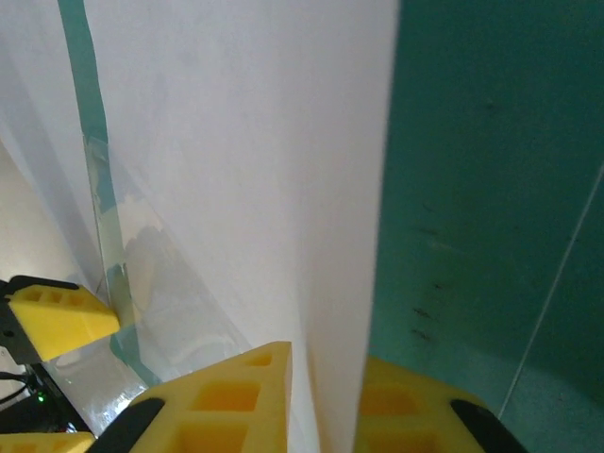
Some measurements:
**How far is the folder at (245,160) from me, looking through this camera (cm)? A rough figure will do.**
13 centimeters

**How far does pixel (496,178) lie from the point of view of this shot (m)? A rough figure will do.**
0.08 meters

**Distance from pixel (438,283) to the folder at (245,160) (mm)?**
74 millimeters

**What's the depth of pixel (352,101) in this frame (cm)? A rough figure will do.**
10 centimeters

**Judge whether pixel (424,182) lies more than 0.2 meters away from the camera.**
no

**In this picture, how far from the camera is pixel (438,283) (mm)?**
94 millimeters

